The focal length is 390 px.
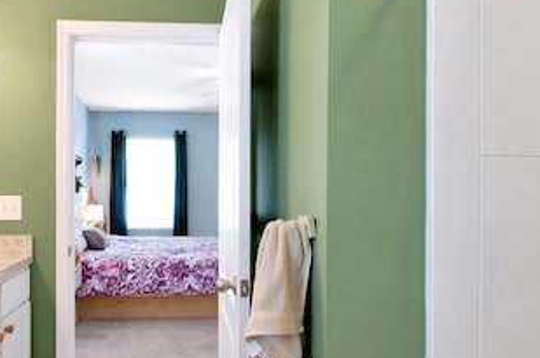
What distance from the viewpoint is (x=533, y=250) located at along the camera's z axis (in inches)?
39.3

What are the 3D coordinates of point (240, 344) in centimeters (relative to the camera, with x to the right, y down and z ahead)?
(-11, 51, 117)

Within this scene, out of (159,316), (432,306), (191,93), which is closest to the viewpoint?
(432,306)

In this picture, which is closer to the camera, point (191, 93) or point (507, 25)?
point (507, 25)

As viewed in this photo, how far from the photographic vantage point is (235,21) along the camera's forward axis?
1348 millimetres

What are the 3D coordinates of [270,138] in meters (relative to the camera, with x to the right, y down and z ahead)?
(-0.03, -0.14, 1.52)

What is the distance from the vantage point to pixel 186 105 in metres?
6.00

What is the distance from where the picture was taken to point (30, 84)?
182 centimetres

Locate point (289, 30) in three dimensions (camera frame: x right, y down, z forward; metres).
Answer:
(0.03, -0.45, 1.29)

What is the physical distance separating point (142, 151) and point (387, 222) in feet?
19.4

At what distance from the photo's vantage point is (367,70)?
3.15 feet

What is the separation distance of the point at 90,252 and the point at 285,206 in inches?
121

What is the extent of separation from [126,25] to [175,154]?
454cm

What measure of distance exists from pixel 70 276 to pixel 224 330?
0.90 metres

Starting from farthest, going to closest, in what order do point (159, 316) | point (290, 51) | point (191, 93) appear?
point (191, 93) > point (159, 316) > point (290, 51)

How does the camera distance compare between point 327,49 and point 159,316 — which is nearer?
point 327,49

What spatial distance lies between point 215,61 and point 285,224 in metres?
3.43

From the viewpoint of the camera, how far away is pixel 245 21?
48.4 inches

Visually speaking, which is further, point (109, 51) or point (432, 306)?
point (109, 51)

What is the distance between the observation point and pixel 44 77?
72.4 inches

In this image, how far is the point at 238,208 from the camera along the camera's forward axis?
122cm

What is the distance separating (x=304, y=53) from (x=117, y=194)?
560cm

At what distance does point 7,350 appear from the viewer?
4.77 feet
